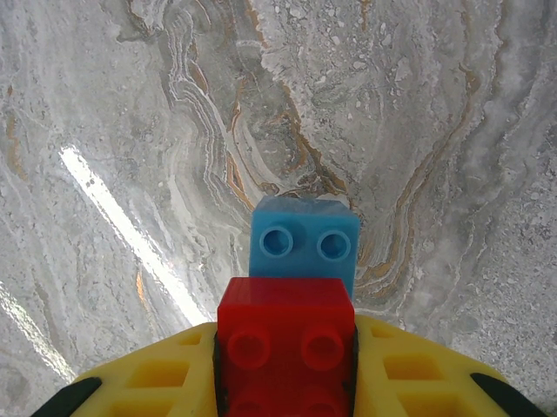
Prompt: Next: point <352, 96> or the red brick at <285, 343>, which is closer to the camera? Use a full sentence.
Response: Comparing point <352, 96> with the red brick at <285, 343>, the nearer to the camera is the red brick at <285, 343>.

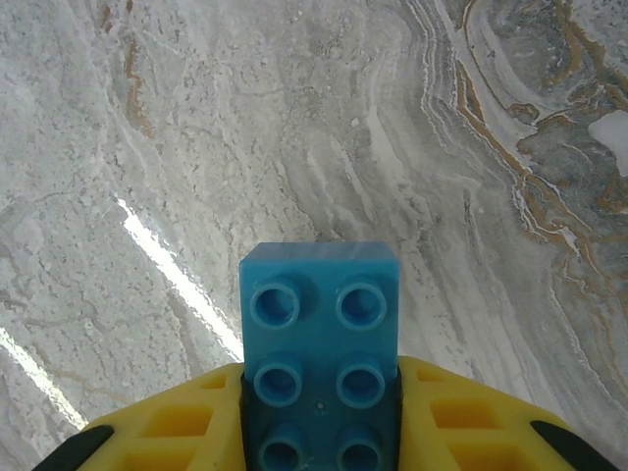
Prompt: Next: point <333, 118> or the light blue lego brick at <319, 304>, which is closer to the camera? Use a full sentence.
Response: Comparing point <333, 118> with the light blue lego brick at <319, 304>, the nearer to the camera is the light blue lego brick at <319, 304>.

